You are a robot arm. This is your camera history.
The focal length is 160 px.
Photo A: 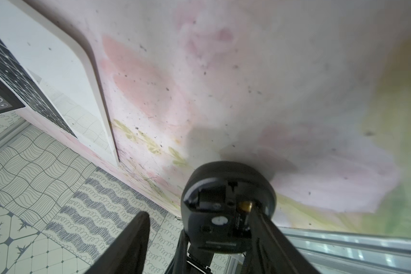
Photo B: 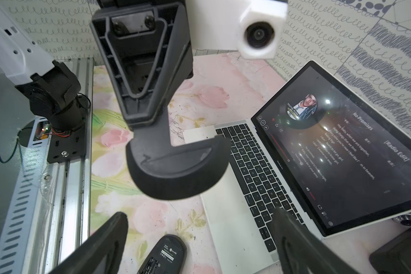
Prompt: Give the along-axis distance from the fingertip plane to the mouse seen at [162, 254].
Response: Approx. 3.3 inches

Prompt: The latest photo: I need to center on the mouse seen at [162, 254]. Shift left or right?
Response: Left

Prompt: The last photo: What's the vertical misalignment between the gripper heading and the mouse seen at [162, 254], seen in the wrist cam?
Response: Down: 8.0 inches

